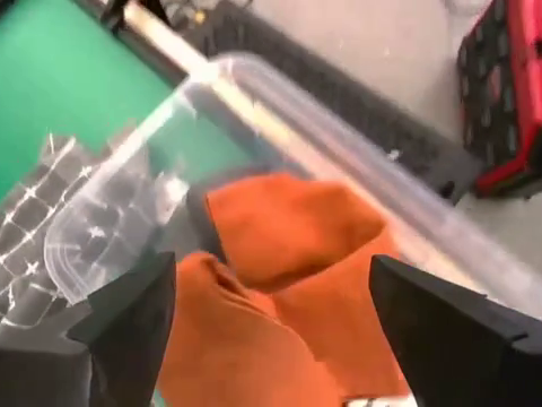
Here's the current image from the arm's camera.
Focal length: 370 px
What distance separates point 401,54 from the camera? Around 130.1 centimetres.
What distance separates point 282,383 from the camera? Around 18.7 centimetres.
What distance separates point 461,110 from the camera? Around 123.2 centimetres.
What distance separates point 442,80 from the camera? Around 127.1 centimetres.
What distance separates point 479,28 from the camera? Around 110.7 centimetres.
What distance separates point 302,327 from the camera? Around 21.1 centimetres.
